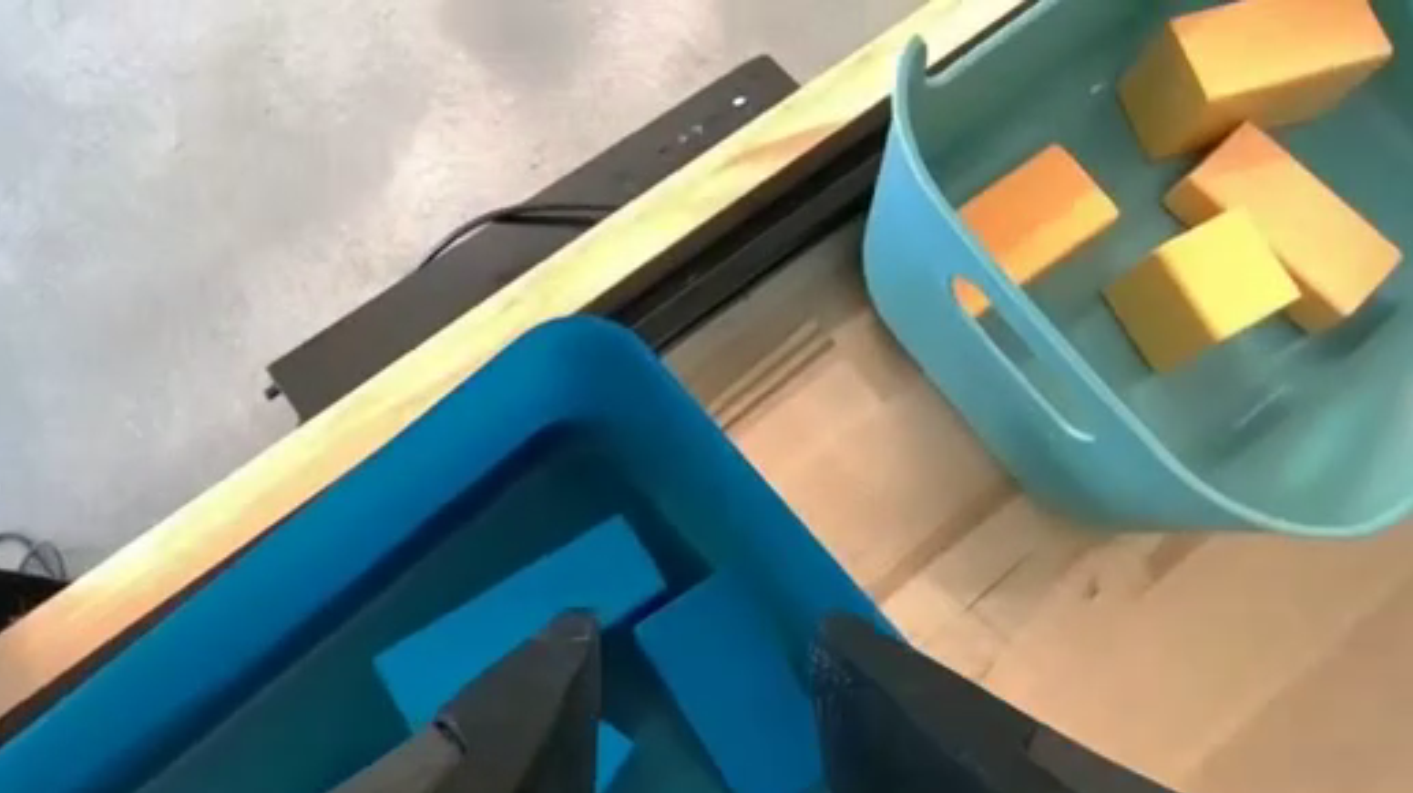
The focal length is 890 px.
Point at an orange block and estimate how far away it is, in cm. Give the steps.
Location: (1045, 209)
Edge pixels: (1012, 173), (1067, 255)
Apparent size = sqrt((1067 - 1012)^2 + (255 - 173)^2) = 99 px
Real size: about 2.9 cm
Depth = focal length * real size / apparent size = 890 * 2.9 / 99 = 26.1 cm
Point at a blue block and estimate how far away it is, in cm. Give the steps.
Location: (709, 643)
Edge pixels: (680, 596), (802, 790)
Apparent size = sqrt((802 - 680)^2 + (790 - 596)^2) = 229 px
Real size: about 6.1 cm
Depth = focal length * real size / apparent size = 890 * 6.1 / 229 = 23.7 cm
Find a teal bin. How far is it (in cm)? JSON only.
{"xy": [1299, 436], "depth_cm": 25.6}
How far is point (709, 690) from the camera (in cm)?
22.5
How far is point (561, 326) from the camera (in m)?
0.195
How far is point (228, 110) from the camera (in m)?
1.196
